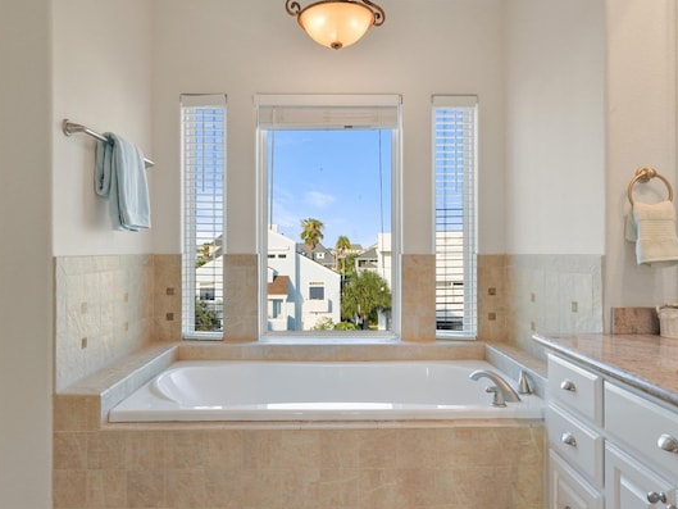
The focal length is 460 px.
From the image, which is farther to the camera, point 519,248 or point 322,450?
point 519,248

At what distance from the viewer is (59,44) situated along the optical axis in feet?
6.26

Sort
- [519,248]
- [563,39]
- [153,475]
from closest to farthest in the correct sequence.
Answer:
[153,475] → [563,39] → [519,248]

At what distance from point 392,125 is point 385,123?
0.05 metres

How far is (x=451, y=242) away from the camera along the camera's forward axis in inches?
116

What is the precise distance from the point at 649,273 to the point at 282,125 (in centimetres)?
211

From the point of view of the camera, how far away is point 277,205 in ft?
9.85

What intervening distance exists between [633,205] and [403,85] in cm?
156

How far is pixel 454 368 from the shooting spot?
2618 mm

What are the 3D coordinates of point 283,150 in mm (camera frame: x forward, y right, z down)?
(2988, -360, -678)

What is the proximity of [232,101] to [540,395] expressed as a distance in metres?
2.36

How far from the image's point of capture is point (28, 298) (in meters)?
1.84

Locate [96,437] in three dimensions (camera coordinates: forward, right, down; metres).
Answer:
(1.83, -0.97, 0.73)

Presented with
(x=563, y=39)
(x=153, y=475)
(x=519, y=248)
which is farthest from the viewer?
(x=519, y=248)

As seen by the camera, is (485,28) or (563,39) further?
(485,28)

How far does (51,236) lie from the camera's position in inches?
73.3

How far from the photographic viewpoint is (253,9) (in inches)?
112

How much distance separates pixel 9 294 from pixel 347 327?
1848mm

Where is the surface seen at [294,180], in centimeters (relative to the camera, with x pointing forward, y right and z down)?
(300, -29, -49)

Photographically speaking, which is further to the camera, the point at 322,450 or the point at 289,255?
the point at 289,255

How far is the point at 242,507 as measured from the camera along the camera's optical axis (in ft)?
5.99

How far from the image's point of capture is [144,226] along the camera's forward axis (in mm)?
2342

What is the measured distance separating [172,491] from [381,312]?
5.34ft
